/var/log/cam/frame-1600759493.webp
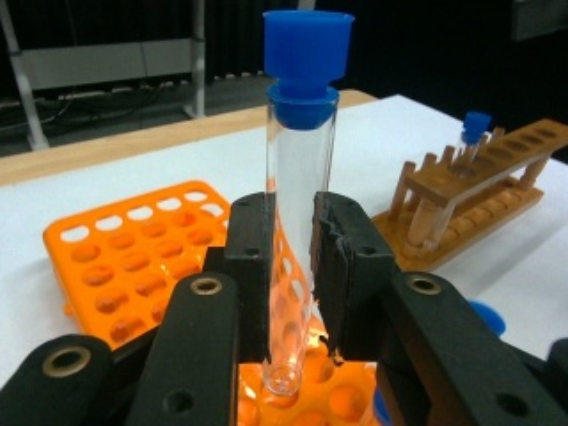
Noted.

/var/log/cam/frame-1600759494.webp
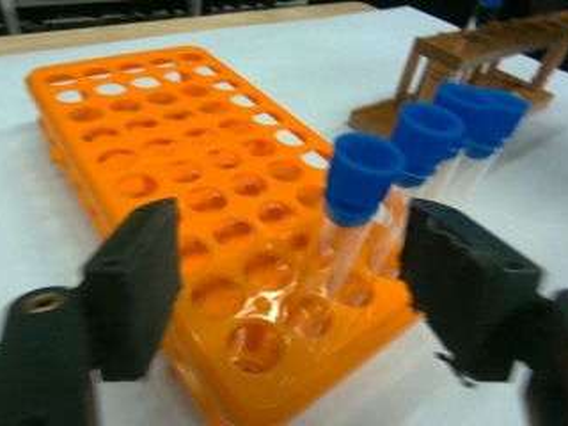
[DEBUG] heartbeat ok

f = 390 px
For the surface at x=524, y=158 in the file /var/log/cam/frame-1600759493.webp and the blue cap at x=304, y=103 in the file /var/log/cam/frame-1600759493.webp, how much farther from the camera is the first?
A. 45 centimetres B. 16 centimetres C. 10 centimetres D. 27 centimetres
D
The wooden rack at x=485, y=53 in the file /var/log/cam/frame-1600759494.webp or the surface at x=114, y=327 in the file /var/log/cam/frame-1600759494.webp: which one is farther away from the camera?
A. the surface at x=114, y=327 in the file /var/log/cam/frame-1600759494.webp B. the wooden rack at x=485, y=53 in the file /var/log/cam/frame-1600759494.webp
B
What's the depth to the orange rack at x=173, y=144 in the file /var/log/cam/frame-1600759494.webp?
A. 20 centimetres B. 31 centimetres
A
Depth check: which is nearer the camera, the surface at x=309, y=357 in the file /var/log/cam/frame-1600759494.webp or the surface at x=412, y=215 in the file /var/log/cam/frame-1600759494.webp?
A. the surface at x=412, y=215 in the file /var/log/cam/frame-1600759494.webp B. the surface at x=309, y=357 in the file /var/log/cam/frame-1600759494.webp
A
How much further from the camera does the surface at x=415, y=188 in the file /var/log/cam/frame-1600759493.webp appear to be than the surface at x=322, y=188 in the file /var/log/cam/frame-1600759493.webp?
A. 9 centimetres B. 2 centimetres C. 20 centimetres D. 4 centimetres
C
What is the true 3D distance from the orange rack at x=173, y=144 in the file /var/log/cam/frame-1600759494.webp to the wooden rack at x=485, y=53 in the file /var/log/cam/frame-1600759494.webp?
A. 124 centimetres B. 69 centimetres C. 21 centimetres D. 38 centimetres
C
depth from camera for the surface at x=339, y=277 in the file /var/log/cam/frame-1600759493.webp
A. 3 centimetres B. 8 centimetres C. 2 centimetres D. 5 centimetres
B
